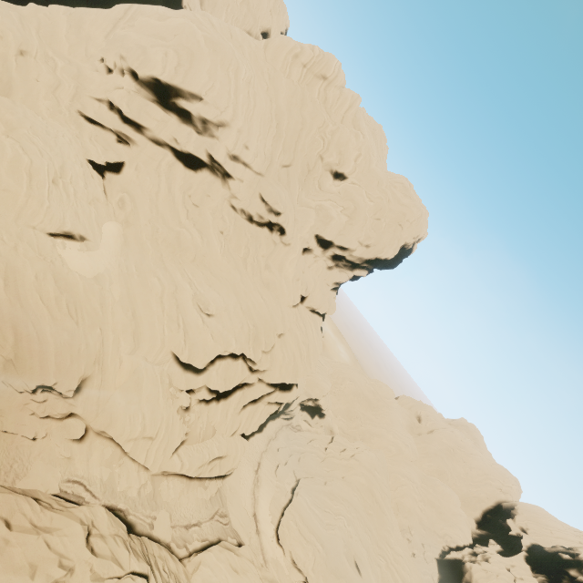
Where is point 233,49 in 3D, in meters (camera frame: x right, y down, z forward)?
(-6.13, -25.62, 30.88)

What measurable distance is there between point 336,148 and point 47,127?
101 ft

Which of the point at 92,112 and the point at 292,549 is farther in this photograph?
the point at 292,549

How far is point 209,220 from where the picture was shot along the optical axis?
109ft

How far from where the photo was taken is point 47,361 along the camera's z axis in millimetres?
19484

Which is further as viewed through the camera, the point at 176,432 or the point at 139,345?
the point at 176,432

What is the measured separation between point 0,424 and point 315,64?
4840cm

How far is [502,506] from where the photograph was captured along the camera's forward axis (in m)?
73.6

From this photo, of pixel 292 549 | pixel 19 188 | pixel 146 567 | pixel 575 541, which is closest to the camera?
pixel 146 567

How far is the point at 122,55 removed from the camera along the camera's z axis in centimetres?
2814

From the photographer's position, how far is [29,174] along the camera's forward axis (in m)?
22.3

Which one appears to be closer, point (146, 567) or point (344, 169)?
point (146, 567)

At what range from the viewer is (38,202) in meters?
22.2

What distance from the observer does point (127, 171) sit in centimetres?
3080

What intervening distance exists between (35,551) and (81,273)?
17516mm

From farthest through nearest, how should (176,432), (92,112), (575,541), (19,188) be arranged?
(575,541) → (92,112) → (176,432) → (19,188)

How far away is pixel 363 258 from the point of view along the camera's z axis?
127 feet

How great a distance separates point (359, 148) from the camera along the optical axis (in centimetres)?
3934

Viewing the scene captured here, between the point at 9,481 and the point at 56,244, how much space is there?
1643 cm

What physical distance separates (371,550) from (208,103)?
59.6 metres

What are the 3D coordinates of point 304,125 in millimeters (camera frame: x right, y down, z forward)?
(1691, -21280, 37312)

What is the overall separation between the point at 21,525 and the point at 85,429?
29.3 ft

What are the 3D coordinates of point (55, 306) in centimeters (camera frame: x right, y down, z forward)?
(-1708, 109, 2106)
